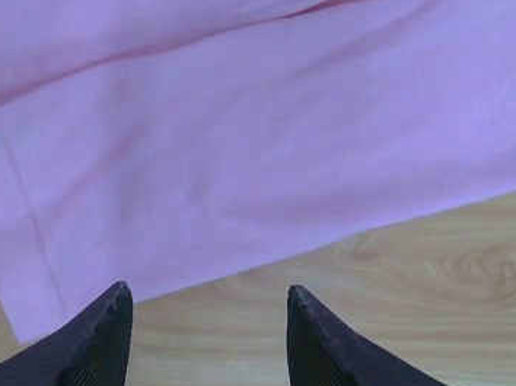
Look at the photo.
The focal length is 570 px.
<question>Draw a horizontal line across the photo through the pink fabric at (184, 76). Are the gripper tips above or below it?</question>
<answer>below</answer>
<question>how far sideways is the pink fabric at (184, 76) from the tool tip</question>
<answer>left: 11 millimeters</answer>
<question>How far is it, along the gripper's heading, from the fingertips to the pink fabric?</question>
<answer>about 111 millimeters</answer>
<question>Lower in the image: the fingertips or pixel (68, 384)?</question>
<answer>pixel (68, 384)</answer>
